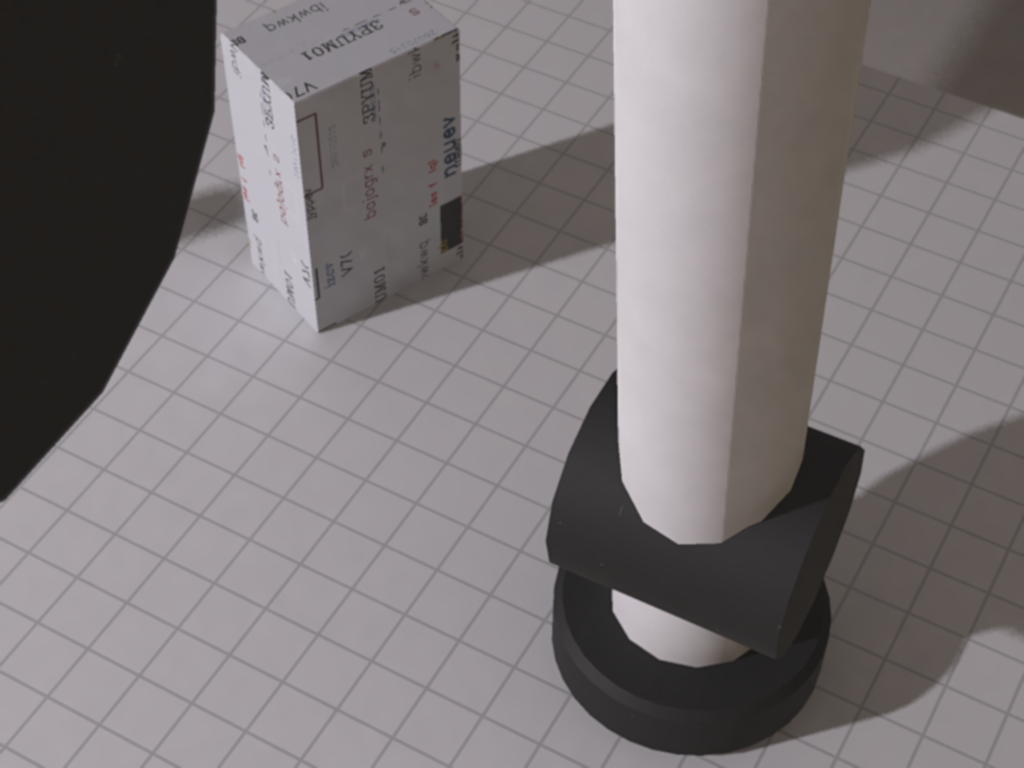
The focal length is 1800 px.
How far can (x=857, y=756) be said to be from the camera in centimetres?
78.7

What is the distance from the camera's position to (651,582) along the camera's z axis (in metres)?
0.72

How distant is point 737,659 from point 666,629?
1.59 inches

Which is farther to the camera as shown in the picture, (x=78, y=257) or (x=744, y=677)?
(x=744, y=677)

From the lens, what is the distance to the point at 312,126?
849mm

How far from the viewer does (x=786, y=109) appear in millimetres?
501

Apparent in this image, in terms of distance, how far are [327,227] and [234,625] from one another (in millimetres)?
206

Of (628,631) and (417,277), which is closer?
(628,631)

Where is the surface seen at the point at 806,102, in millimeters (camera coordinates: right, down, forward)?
(82, -79, 501)

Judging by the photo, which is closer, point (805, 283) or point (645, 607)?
point (805, 283)

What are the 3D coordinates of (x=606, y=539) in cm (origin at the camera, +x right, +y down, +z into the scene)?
(3.8, 6.2, 72.0)

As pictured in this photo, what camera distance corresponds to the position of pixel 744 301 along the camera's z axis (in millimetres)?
571

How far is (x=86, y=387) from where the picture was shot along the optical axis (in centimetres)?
24.0

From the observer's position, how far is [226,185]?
102.5 centimetres

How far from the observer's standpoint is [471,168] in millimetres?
1037

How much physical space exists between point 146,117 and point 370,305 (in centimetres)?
73.3

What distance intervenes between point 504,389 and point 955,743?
0.29 meters
